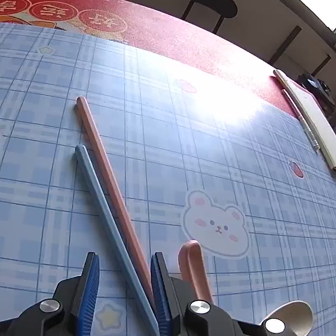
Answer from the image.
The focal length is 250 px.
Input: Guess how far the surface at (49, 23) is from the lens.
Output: around 10.1 in
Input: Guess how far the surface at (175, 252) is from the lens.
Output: around 6.4 in
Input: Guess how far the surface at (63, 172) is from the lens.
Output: around 6.1 in
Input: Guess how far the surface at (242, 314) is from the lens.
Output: around 6.3 in
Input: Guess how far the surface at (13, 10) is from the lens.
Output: around 9.8 in
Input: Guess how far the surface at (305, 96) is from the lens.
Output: around 21.2 in
